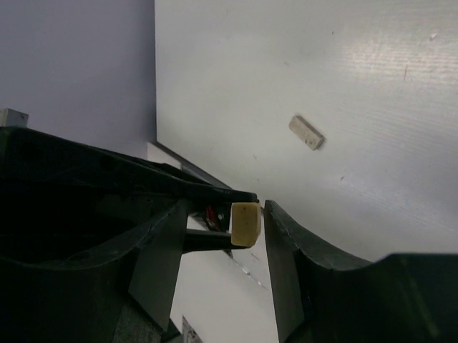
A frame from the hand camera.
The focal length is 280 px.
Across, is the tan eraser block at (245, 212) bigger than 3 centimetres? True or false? false
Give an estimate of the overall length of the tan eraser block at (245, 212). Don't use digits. two centimetres
